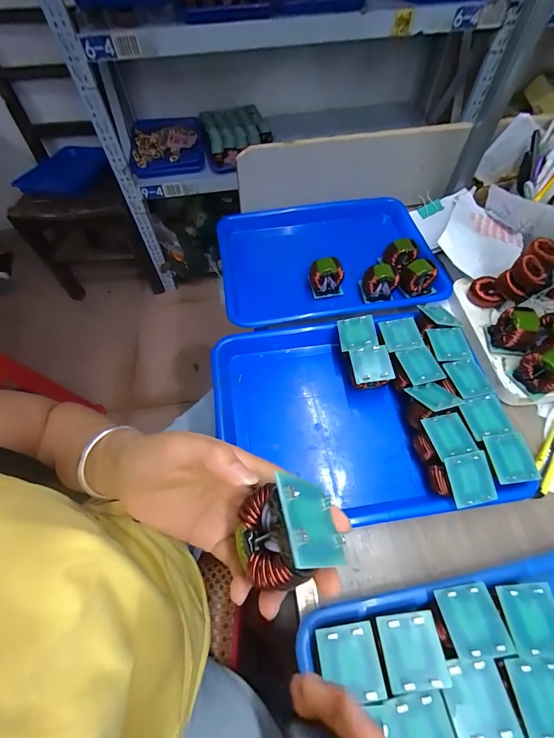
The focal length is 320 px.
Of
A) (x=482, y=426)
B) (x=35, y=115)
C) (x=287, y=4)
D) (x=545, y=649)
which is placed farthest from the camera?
(x=35, y=115)

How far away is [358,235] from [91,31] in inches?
37.10

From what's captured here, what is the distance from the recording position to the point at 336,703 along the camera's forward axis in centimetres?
14.7

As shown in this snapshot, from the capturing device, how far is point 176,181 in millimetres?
1147

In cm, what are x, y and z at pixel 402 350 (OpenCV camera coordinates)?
(15.6, -2.3, 40.3)

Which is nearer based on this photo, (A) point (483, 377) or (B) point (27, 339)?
(A) point (483, 377)

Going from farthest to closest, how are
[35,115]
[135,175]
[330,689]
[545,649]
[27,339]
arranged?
[27,339] > [35,115] > [135,175] > [545,649] > [330,689]

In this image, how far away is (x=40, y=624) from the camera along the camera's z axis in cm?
17.5

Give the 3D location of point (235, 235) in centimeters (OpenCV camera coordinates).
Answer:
(-7.6, -24.5, 59.6)

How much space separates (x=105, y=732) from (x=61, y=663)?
51 millimetres

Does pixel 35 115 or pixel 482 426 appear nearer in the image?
pixel 482 426

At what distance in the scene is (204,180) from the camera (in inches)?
45.34

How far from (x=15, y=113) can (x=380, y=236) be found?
1.616 meters

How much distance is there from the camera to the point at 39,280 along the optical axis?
167.6 centimetres

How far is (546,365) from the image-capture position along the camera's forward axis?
360 mm

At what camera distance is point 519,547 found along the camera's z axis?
33.4 centimetres

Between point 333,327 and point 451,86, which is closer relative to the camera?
point 333,327

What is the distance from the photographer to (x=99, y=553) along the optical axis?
0.212m

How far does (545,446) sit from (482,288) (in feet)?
0.717

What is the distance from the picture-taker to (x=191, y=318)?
1.527 meters

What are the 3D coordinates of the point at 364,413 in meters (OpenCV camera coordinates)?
(0.109, 0.055, 0.407)

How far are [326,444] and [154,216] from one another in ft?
4.050

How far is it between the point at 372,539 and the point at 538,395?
0.849 feet
